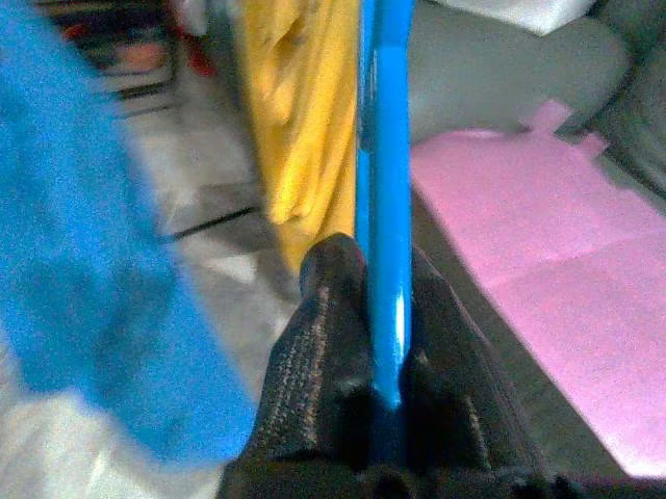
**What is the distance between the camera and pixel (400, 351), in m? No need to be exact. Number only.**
0.06

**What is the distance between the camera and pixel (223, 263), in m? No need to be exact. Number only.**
1.04

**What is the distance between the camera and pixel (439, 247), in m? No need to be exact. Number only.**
0.58

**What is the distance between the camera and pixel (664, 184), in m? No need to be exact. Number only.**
0.74

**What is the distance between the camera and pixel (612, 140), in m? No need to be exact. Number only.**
0.81

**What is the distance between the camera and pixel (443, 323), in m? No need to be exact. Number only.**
0.06

